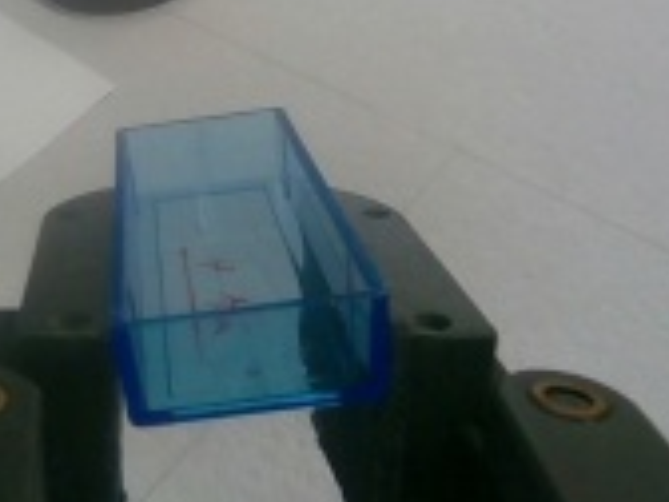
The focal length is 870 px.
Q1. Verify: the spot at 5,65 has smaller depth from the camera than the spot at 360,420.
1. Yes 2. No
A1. 2.

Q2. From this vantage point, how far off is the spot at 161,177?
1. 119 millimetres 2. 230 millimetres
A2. 1.

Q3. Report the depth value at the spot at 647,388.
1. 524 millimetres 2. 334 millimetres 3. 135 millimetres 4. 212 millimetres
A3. 4.

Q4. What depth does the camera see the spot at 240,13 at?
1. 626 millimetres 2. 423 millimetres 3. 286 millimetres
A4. 3.

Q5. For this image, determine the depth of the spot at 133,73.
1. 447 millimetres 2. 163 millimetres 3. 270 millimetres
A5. 3.

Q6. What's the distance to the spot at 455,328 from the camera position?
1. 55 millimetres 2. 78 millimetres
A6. 2.

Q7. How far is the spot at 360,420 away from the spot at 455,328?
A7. 14 millimetres

